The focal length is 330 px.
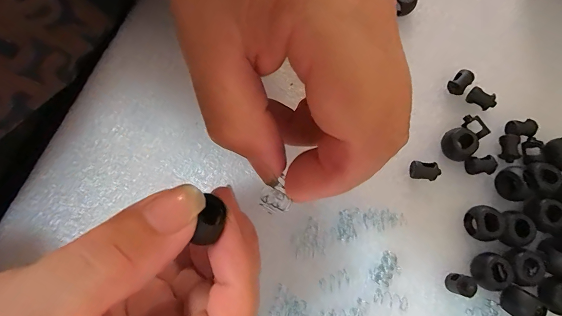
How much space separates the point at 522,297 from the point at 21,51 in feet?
0.864

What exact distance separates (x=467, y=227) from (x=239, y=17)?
15.6 centimetres

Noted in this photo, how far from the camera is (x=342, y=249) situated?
170 millimetres

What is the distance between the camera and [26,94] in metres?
0.162

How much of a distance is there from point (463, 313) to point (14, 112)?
0.241 metres

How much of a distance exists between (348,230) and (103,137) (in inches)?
5.79

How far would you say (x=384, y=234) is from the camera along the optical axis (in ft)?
0.565

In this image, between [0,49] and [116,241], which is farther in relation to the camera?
[0,49]

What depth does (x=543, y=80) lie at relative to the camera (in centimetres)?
23.3

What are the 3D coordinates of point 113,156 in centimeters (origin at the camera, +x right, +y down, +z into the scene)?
(-9.5, -0.1, 18.6)

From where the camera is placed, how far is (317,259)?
16.8 centimetres

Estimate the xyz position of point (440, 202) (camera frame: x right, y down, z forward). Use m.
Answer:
(0.087, 0.024, 0.180)

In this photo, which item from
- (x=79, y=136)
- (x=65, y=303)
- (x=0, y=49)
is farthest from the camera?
(x=79, y=136)

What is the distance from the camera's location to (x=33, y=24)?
15.4 cm

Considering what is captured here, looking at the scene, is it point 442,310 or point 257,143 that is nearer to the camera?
point 257,143

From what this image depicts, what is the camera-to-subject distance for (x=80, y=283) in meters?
0.088

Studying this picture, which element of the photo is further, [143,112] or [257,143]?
[143,112]

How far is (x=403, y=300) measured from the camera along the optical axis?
0.538 feet

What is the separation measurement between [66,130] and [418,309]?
0.703ft

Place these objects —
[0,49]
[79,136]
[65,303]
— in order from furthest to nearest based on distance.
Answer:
[79,136] > [0,49] > [65,303]

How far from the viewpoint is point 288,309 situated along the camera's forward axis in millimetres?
162

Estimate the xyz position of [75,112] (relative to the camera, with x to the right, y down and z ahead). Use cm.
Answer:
(-12.0, -2.7, 19.2)

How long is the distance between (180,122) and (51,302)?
11.8 centimetres
